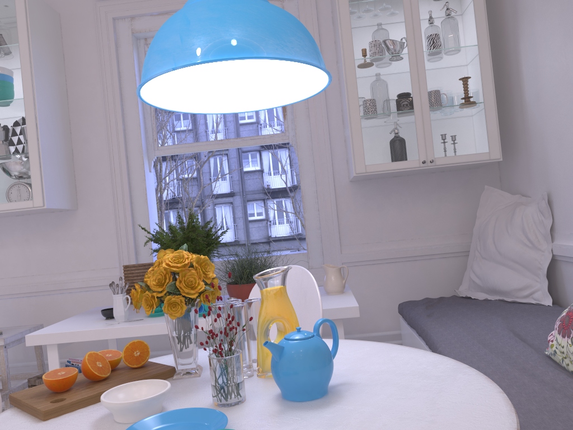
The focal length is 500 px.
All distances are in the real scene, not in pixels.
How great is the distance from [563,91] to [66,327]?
8.40 feet

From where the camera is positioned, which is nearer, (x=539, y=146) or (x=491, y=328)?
(x=491, y=328)

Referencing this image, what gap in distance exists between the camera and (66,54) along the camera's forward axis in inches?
130

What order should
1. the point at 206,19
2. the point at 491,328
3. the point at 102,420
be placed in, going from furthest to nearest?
the point at 491,328 → the point at 206,19 → the point at 102,420

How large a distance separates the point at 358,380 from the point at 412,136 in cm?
189

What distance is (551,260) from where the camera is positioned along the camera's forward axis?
2552mm

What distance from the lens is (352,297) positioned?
2399mm

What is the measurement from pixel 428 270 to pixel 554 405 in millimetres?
1906

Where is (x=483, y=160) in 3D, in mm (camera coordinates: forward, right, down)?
(2757, 1096, -300)

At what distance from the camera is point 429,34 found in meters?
2.77

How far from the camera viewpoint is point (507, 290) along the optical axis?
102 inches

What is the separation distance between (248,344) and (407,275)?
208 centimetres

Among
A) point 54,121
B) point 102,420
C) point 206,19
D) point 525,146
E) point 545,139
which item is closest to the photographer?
point 102,420

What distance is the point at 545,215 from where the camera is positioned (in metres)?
2.52

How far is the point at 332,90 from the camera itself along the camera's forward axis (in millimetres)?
3197

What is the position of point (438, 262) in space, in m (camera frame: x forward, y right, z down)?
(3.15, 0.97, 0.30)

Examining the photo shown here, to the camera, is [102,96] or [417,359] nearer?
[417,359]

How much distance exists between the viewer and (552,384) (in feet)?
4.58

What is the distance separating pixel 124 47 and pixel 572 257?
9.59 ft

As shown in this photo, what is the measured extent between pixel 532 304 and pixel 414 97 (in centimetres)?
125

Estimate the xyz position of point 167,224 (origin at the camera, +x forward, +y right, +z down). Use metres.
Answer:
(6.65, -1.59, 0.12)

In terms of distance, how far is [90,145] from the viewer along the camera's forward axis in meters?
3.28

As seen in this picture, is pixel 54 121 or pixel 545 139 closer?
pixel 545 139
